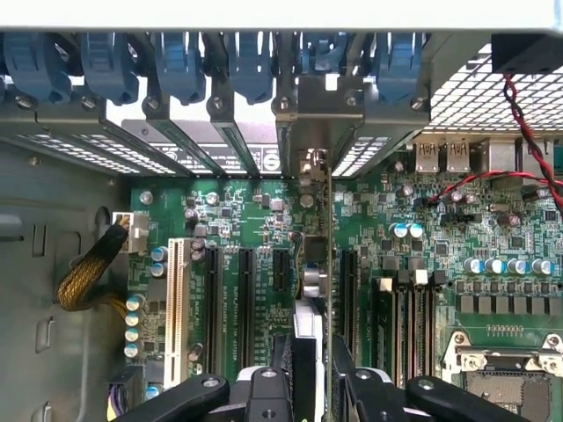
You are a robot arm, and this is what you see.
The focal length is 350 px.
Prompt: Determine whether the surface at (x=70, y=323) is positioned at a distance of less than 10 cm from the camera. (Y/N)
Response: N

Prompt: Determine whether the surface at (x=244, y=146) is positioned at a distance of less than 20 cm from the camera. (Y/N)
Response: Y

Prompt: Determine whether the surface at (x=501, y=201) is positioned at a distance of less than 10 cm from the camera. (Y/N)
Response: N

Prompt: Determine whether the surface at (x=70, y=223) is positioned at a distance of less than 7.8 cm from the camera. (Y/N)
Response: N

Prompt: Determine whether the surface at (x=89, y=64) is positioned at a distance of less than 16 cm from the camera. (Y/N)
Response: Y

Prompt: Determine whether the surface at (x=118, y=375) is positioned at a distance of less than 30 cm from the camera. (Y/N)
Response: Y

